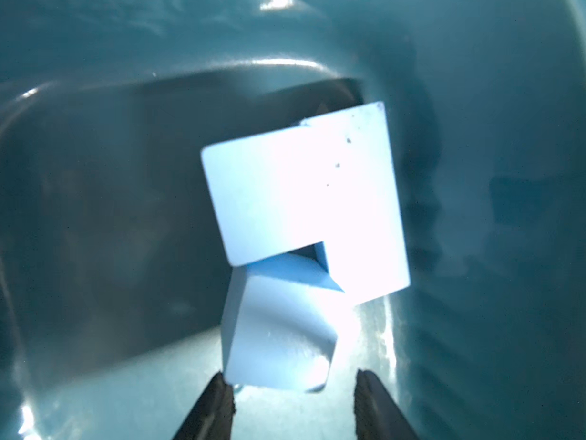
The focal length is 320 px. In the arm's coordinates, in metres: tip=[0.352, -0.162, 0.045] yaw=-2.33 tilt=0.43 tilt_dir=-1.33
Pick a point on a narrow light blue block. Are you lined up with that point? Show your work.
Narrow light blue block: at (285, 306)
Spot straight below the gripper: (289, 384)
Gap right in the image ~ -0.002 m
Gap up in the image ~ 0.026 m
Image right, in the arm's axes = (cos(yaw), sin(yaw)) = (cos(-2.33), sin(-2.33)) = (-0.688, -0.725)
Image up, in the arm's axes = (-sin(yaw), cos(yaw)) = (0.725, -0.688)
Move = gap right * image right + gap up * image up = -0.002 * (-0.688, -0.725) + 0.026 * (0.725, -0.688) = (0.020, -0.016) m
New position = tip + move = (0.352, -0.162) + (0.020, -0.016) = (0.372, -0.178) m
Distance to move = sqrt(0.020**2 + (-0.016)**2) = 0.026 m
Lined up (within 0.02 m)? 0.026 >= 0.02, so no
